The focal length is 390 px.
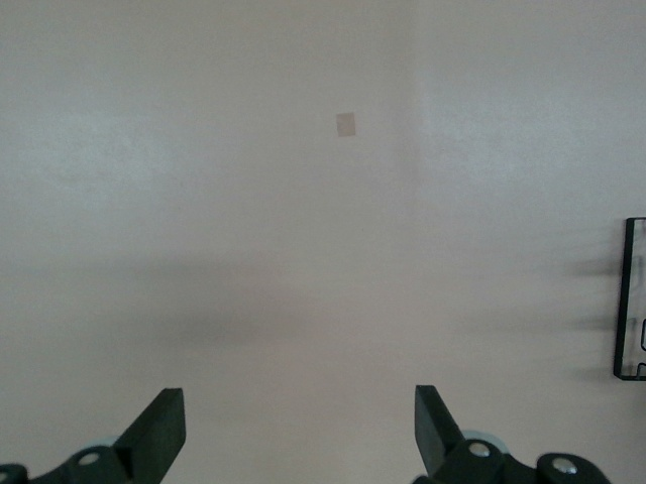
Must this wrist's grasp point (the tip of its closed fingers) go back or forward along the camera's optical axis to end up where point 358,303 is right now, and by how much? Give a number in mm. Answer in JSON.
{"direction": "forward", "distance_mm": 386}

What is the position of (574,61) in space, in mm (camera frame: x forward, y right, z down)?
(505, 324, -242)

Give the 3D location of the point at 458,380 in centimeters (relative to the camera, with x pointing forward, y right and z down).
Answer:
(56.0, 19.1, 19.3)

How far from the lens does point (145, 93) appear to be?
52.2cm

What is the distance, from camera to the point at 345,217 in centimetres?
53.6

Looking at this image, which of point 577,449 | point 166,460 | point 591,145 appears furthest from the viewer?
point 577,449

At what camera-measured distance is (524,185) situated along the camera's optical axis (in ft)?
1.723

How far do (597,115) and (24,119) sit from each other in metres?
0.770

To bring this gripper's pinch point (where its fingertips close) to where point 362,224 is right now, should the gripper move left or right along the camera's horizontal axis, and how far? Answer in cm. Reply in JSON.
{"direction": "right", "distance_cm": 6.0}

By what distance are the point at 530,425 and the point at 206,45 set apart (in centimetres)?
69.8

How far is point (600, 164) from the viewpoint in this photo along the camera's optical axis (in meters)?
0.519

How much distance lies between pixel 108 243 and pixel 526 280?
588 mm

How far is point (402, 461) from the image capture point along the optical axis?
0.577m

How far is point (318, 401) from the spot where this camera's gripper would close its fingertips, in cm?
43.7

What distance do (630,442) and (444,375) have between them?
28.8 cm

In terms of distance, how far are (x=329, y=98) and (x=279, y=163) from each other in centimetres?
10.9

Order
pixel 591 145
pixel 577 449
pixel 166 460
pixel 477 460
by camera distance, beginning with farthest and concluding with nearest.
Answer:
pixel 577 449, pixel 591 145, pixel 166 460, pixel 477 460

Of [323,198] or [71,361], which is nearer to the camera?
[323,198]

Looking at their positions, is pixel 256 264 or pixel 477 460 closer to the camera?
pixel 477 460

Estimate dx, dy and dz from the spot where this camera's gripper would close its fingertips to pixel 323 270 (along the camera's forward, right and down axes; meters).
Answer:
(0.381, 0.007, -0.029)

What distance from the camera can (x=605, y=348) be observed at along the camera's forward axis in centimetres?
54.9

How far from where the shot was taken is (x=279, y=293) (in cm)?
55.1

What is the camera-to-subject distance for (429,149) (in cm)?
52.2

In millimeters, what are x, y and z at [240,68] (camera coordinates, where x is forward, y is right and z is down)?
(515, -113, -237)

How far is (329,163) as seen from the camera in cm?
52.8

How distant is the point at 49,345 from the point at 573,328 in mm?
756
